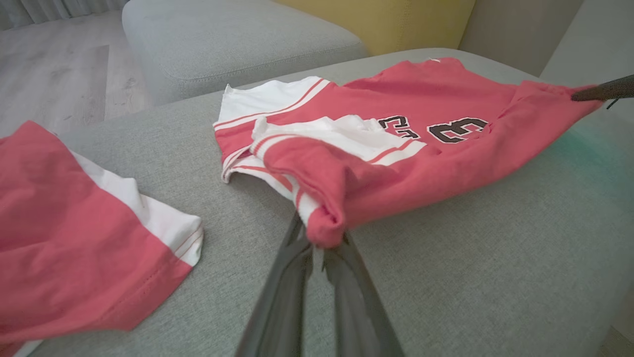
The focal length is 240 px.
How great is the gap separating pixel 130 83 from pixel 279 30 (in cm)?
104.7

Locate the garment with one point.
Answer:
(396, 149)

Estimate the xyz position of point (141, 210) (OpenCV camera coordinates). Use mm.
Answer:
(-136, 16, 183)

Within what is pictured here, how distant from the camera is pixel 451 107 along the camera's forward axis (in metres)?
0.285

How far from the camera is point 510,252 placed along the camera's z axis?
0.651 feet

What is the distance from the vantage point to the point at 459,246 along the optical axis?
19.6 cm

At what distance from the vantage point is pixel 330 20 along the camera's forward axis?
2.762 ft

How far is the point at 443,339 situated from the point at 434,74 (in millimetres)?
312

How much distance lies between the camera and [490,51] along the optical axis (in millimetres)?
739

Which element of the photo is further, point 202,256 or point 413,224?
point 413,224

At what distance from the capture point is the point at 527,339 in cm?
16.0

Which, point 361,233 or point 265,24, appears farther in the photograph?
point 265,24

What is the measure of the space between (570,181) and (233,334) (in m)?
0.367

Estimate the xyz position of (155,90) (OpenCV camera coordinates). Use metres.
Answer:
(-0.383, -0.235, 0.560)

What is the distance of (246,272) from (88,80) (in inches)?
67.81

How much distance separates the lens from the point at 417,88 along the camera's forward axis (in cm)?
30.4

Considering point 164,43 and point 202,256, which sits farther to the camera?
point 164,43

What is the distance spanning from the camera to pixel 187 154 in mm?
243
